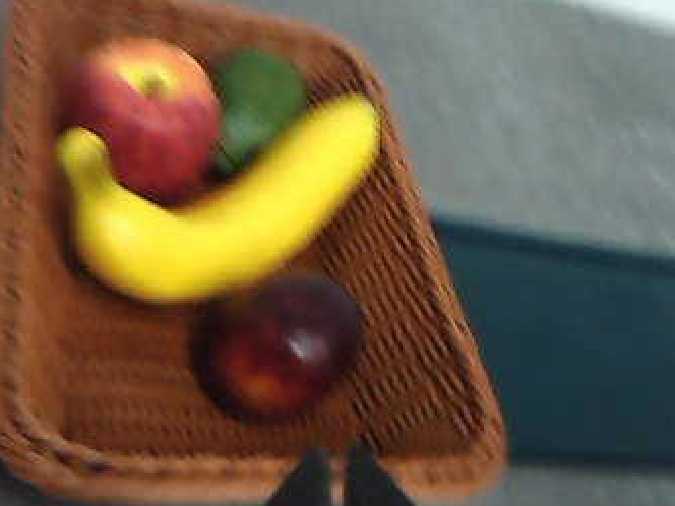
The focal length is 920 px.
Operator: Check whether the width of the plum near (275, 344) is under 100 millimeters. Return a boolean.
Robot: true
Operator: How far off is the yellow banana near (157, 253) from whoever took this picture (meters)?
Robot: 0.360 meters
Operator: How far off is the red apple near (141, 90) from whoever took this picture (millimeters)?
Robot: 394 millimeters
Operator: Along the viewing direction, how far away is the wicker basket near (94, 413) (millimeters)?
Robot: 358 millimeters
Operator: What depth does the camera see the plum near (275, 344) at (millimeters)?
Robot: 346 millimeters
